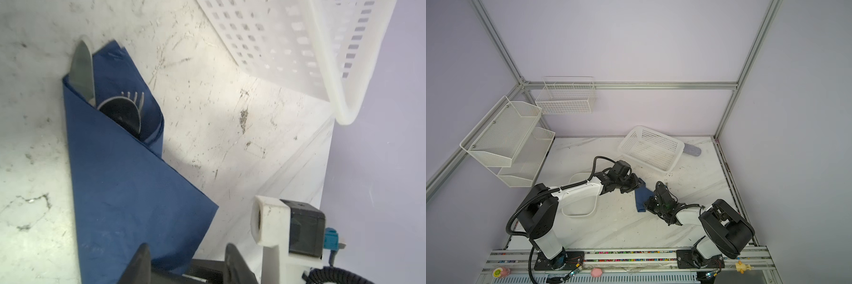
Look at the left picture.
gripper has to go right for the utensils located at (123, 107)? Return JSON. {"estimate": false}
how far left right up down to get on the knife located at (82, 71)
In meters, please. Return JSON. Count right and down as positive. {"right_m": -0.066, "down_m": -0.062}
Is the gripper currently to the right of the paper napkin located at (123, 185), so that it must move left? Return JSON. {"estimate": true}
